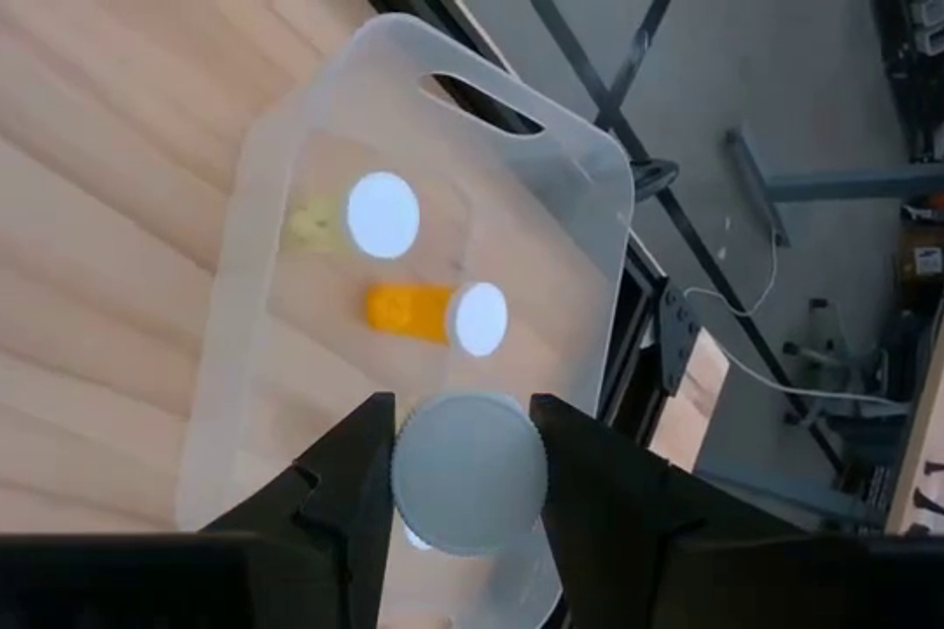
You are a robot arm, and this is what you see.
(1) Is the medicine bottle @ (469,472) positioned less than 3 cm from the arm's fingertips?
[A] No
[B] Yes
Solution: B
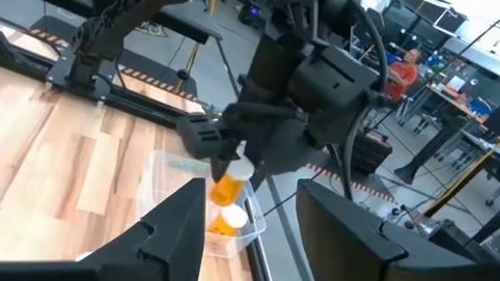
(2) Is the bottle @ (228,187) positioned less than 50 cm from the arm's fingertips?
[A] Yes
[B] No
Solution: A
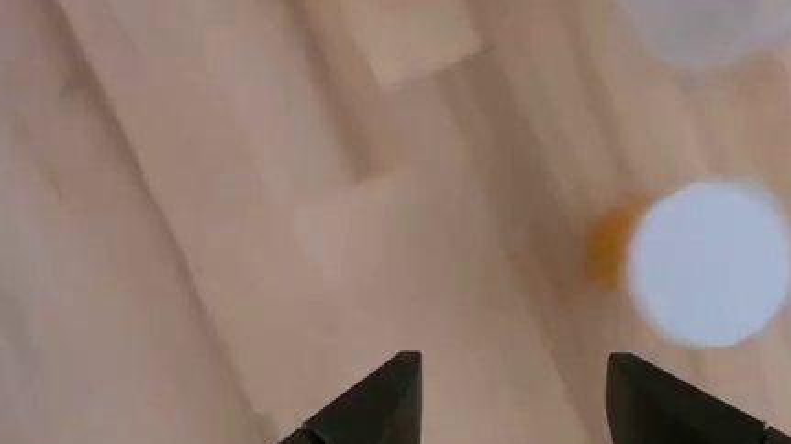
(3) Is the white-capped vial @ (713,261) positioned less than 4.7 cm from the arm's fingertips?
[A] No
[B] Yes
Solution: A
